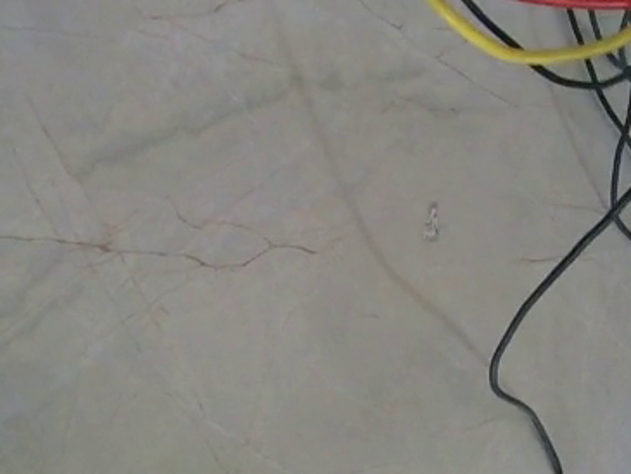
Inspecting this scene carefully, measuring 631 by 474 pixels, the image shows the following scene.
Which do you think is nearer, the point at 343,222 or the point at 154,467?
the point at 154,467

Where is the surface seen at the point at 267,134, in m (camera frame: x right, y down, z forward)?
(-0.012, -0.026, 0.174)

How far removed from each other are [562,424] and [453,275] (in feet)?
0.174

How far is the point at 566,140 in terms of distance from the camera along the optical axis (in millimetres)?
220

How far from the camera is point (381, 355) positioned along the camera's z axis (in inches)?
6.81

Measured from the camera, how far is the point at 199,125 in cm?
16.6

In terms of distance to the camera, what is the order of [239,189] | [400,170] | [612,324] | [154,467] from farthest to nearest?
[612,324]
[400,170]
[239,189]
[154,467]

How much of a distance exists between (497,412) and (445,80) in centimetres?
9.6

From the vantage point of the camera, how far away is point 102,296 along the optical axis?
146mm

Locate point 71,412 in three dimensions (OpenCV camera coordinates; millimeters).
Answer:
(-51, 37, 138)

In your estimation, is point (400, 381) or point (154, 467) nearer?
point (154, 467)

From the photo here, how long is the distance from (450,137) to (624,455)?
0.106 meters

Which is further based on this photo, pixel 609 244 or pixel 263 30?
pixel 609 244

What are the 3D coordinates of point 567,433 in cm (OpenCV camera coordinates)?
(7.1, 5.6, 19.3)

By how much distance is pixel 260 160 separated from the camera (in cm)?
17.1

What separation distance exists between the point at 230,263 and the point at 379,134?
0.058 m

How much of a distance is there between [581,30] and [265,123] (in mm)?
128

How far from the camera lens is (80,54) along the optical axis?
157mm

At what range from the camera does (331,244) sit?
0.572 feet

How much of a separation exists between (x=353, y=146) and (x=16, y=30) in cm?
8.8

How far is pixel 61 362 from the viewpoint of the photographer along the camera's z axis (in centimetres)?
13.9

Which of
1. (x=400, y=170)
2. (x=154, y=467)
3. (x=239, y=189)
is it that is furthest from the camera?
(x=400, y=170)

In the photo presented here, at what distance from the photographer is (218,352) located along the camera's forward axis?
155mm
